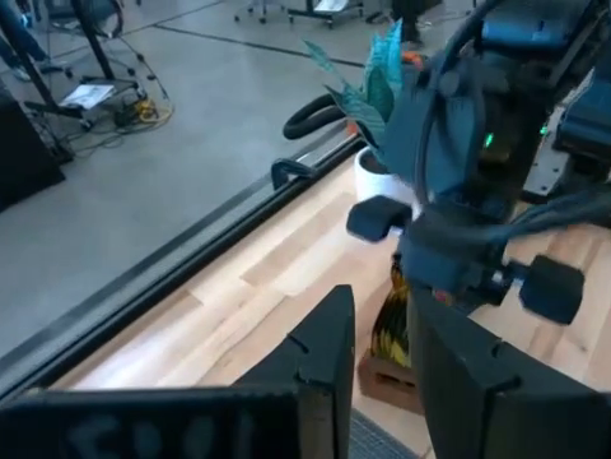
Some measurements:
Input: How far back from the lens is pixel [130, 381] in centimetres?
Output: Approximately 45.9 centimeters
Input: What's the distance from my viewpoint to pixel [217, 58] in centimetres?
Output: Approximately 401.8 centimeters
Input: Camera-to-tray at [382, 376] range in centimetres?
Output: Approximately 37.3 centimeters
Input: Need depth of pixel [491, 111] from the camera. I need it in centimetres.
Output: Approximately 22.9 centimeters
